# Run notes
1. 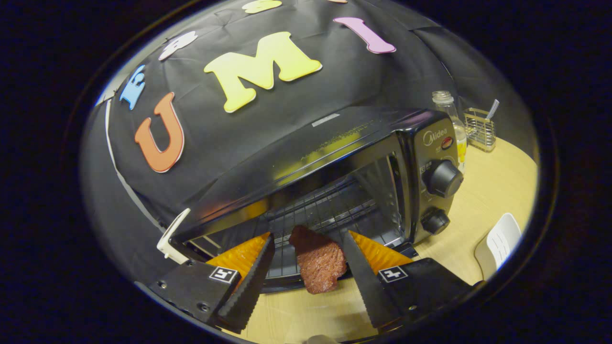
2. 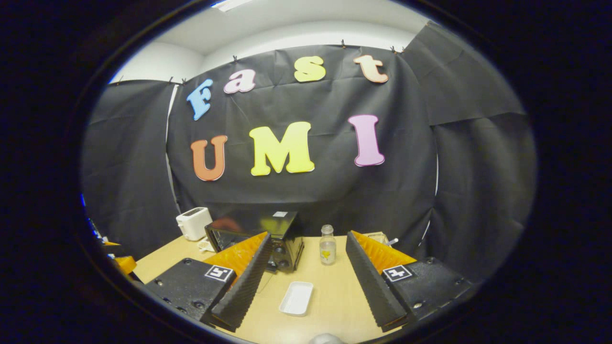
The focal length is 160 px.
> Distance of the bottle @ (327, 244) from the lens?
Maybe 43.4cm.
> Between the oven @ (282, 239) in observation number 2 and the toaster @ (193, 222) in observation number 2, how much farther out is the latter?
The toaster @ (193, 222) in observation number 2 sits 23.3cm further back.
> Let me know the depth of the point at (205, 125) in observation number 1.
38.8cm.
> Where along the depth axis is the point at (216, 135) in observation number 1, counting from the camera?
Roughly 40.7cm.
